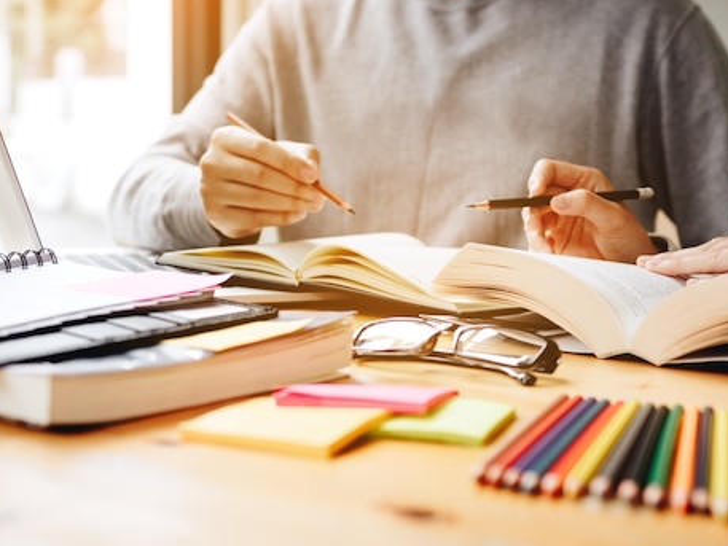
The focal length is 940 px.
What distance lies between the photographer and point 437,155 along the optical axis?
5.30ft

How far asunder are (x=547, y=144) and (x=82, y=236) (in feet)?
4.08

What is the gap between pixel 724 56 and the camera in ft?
5.08

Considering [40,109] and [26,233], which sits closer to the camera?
[26,233]

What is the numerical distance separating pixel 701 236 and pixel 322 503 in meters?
1.24

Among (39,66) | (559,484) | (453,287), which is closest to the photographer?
(559,484)

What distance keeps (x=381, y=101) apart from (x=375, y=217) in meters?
0.20

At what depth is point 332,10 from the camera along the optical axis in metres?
1.72

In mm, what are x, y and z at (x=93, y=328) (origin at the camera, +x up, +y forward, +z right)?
(-35, 599, -170)

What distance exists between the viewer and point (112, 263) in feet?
3.45

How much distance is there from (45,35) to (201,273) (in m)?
1.33

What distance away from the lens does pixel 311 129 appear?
1.72 meters

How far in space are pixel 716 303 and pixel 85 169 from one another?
1.87 metres

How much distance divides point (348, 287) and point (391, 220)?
2.60ft

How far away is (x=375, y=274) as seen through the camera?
86cm

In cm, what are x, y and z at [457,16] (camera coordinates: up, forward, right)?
(44, 162, 16)

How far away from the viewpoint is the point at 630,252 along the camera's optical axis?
1.11 m

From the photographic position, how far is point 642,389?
2.09 feet

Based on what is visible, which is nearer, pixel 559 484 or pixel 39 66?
pixel 559 484

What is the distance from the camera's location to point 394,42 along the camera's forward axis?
1658 mm

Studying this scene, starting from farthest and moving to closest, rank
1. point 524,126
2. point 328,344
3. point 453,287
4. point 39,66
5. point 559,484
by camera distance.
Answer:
point 39,66, point 524,126, point 453,287, point 328,344, point 559,484

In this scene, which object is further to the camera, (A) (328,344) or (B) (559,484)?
(A) (328,344)

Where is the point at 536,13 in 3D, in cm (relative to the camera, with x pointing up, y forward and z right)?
(45, 160, 30)
